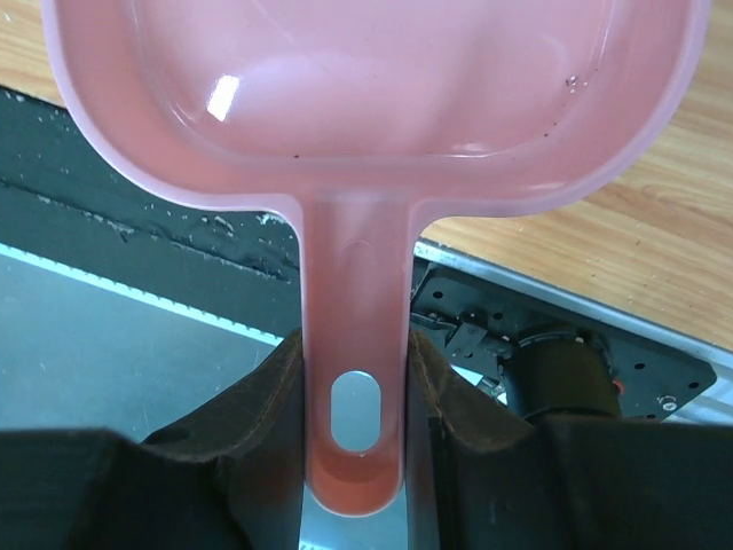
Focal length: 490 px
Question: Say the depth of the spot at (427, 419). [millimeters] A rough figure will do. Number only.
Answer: 77

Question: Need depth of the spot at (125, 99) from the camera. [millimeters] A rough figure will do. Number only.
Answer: 117

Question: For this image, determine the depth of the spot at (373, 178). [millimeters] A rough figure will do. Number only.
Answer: 117

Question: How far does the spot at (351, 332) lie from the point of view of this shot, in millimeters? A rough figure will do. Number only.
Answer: 120

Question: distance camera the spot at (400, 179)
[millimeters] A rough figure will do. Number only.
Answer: 117

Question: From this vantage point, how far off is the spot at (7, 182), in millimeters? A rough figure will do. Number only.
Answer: 296

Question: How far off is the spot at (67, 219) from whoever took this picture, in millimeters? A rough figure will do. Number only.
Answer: 307

